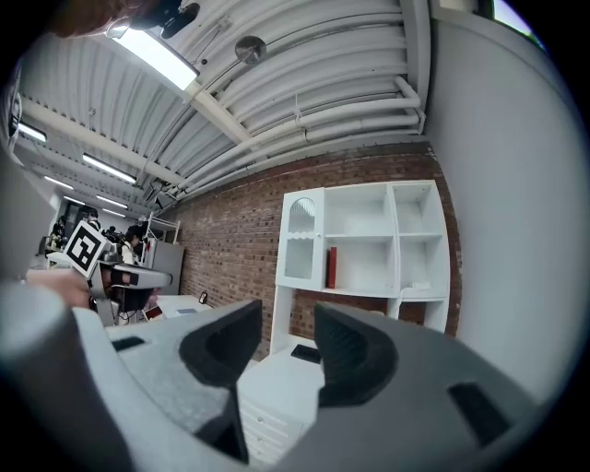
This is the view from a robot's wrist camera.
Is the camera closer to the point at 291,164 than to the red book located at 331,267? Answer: No.
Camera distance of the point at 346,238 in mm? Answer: That's 823 mm.
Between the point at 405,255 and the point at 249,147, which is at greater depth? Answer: The point at 249,147 is deeper.
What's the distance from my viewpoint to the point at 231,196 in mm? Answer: Depth: 1843 mm.
